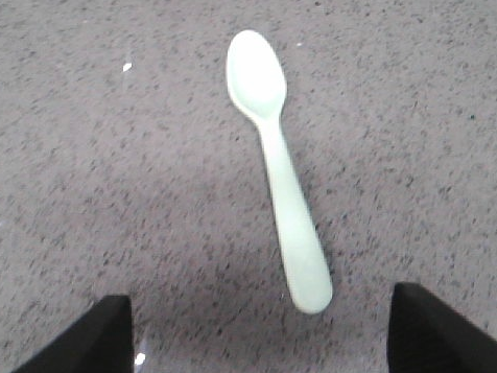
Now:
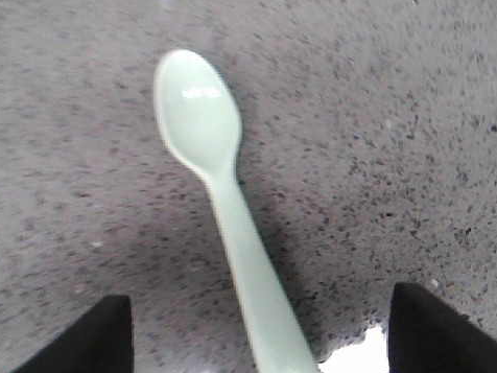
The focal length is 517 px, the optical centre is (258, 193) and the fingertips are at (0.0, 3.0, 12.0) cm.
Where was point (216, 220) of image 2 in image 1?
[263, 152]
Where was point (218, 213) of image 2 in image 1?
[265, 147]
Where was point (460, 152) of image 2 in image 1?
[447, 131]
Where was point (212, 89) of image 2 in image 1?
[268, 59]
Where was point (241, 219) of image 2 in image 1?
[281, 154]
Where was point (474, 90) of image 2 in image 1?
[460, 88]
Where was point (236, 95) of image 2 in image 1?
[284, 70]
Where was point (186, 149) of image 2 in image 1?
[245, 100]
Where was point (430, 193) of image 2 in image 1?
[422, 158]
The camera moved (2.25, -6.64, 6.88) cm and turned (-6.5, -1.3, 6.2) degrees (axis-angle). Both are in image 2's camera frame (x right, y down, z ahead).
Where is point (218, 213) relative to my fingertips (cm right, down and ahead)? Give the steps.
Same point in image 1: (265, 147)
Lens distortion: small
With the camera's turn undone = (265, 147) rotated by (6.5, 1.3, -6.2) degrees = (269, 86)
Shift in y = 86 - 213 = -127 px
Pixels from centre = 86 - 193 = -107 px
Depth = (focal length * move down - pixels from centre * move ahead) / shift = (517 * (-6.64) - (-107) * 6.88) / (-127) = (-3432.88 - (-736.16)) / (-127) = -2696.72 / (-127) = 21.2 cm
Right of the camera = (x - centre x) * depth / focal length = (218 - 258) * 21.2 / 517 = -1.6 cm
Down from the camera = (y - centre y) * depth / focal length = (213 - 193) * 21.2 / 517 = 0.8 cm
From the fingertips = (right, down, depth) - fingertips = (-1.6, 0.8, 21.2) - (0.0, 3.0, 12.0) = (-1.6, -2.2, 9.2) cm
Would the fingertips close on that exact spot? no
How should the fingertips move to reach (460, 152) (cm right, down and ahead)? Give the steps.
Same point in image 1: (447, 131)
Lens distortion: small
With the camera's turn undone = (447, 131) rotated by (6.5, 1.3, -6.2) degrees = (454, 48)
Shift in y = 48 - 152 = -104 px
Pixels from centre = 48 - 193 = -145 px
Depth = (focal length * move down - pixels from centre * move ahead) / shift = (517 * (-6.64) - (-145) * 6.88) / (-104) = (-3432.88 - (-997.6)) / (-104) = -2435.28 / (-104) = 23.4 cm
Right of the camera = (x - centre x) * depth / focal length = (460 - 258) * 23.4 / 517 = 9.1 cm
Down from the camera = (y - centre y) * depth / focal length = (152 - 193) * 23.4 / 517 = -1.9 cm
From the fingertips = (right, down, depth) - fingertips = (9.1, -1.9, 23.4) - (0.0, 3.0, 12.0) = (9.1, -4.9, 11.4) cm
Would the fingertips close on that exact spot? no
